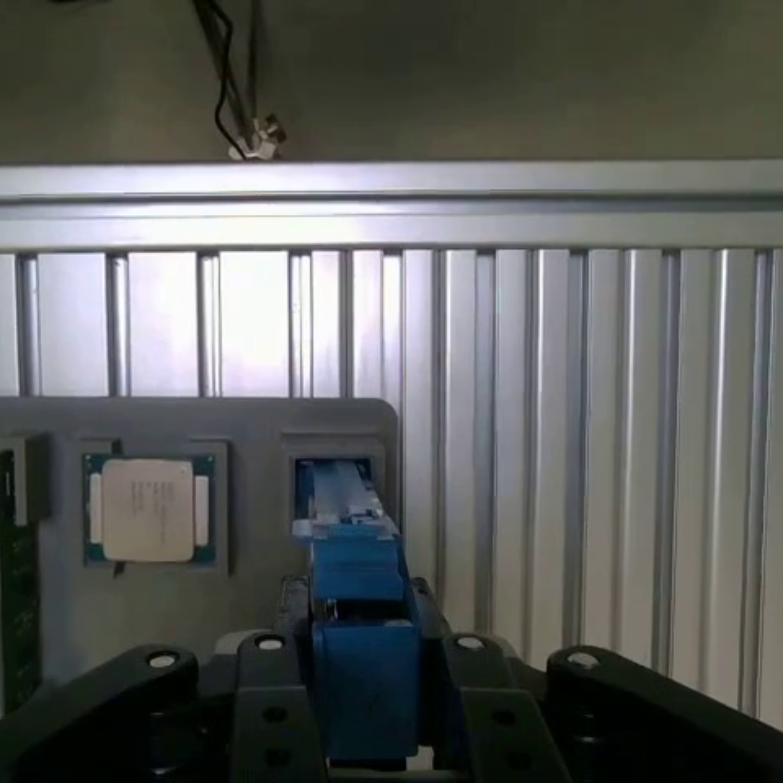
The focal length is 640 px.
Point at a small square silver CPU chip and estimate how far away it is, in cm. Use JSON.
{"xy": [145, 493], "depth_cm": 25.9}
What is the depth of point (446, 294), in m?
0.277
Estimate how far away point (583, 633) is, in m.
0.283
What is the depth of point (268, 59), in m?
1.071
